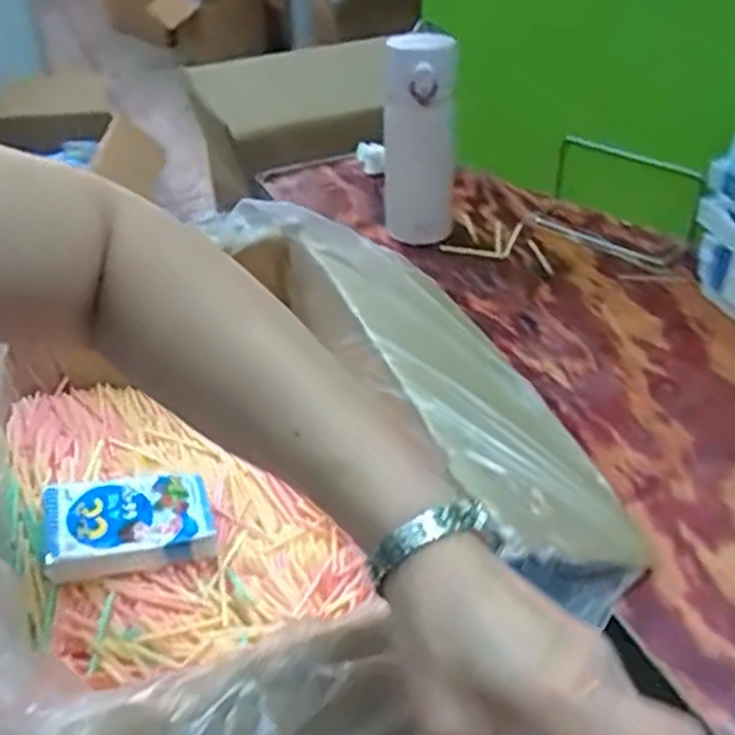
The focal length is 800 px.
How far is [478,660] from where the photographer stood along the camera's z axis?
285mm

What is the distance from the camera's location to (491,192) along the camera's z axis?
0.899 metres

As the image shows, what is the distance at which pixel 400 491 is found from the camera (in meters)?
0.322

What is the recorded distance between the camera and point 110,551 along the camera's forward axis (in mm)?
517

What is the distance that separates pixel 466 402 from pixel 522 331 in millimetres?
181

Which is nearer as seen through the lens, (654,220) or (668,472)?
(668,472)

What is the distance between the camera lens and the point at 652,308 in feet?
2.370

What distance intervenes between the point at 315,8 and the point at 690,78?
5.787 feet

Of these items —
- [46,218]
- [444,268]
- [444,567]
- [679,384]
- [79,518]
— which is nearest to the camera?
[444,567]

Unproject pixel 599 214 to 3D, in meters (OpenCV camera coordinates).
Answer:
(0.243, -0.161, 0.843)

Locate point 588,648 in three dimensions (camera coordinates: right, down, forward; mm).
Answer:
(79, 101, 287)

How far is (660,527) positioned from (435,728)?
28.0 centimetres

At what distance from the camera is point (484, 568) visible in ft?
1.014

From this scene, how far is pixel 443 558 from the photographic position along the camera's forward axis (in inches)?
12.09

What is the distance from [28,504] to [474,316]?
38.7 centimetres

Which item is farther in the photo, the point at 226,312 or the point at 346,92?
the point at 346,92

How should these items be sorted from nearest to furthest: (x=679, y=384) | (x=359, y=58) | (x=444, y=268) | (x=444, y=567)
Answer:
(x=444, y=567) < (x=679, y=384) < (x=444, y=268) < (x=359, y=58)

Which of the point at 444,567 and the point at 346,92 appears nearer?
the point at 444,567

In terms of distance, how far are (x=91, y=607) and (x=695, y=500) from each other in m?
0.399

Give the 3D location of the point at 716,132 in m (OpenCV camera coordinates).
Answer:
(0.300, -0.201, 0.691)

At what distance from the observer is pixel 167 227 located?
375 millimetres

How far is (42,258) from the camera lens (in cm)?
33.5

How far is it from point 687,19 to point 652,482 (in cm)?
32.7
